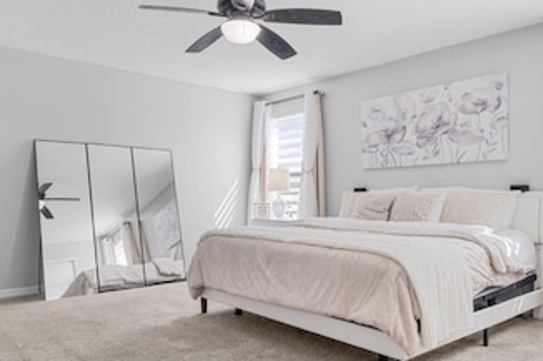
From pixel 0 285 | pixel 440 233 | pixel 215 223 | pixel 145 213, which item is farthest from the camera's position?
pixel 215 223

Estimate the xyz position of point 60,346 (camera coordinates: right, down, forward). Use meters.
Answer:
(-1.34, 1.06, 2.84)

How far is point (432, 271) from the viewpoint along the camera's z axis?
250 centimetres

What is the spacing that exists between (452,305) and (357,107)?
312 cm

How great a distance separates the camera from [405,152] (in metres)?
4.83

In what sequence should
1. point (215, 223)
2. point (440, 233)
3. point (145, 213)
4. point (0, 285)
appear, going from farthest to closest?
point (215, 223)
point (145, 213)
point (0, 285)
point (440, 233)

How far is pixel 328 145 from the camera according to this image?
563cm

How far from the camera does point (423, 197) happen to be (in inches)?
161

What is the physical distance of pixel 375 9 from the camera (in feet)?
12.0

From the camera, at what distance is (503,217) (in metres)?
3.81

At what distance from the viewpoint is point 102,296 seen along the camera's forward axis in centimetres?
434

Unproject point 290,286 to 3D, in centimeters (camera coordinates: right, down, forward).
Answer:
(11, 66, 287)

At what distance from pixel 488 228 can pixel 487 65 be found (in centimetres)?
158

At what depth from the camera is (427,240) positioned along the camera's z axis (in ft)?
9.93

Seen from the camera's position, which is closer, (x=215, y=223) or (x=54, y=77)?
(x=54, y=77)

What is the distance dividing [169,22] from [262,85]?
232 cm

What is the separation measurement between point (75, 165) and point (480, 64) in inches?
157

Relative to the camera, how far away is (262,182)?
248 inches

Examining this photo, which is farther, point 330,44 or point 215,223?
point 215,223

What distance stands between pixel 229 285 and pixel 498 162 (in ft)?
8.59

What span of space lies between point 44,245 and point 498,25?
4.46 meters

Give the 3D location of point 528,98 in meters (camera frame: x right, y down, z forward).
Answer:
(2.13, -0.67, 4.09)
